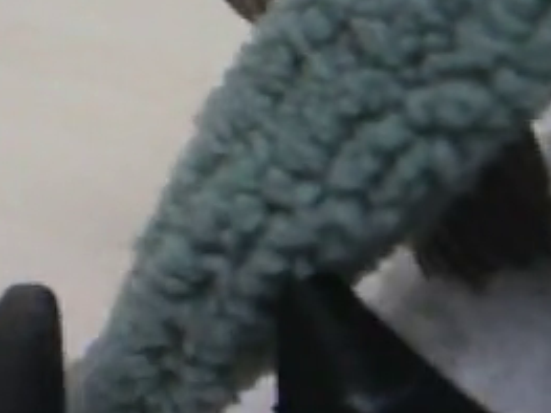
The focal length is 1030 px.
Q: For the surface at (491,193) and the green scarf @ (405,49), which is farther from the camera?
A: the surface at (491,193)
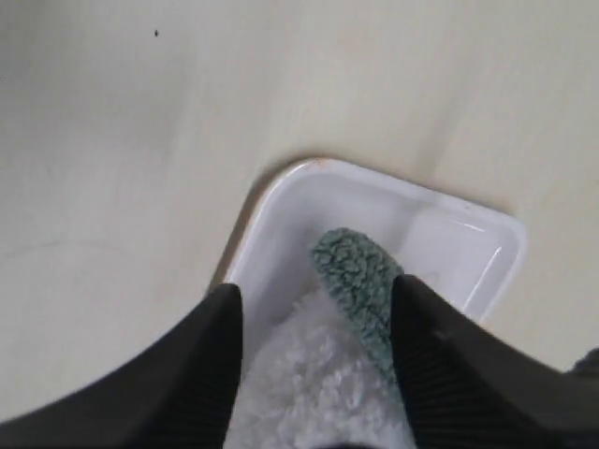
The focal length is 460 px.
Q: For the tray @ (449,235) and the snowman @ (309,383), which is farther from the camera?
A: the tray
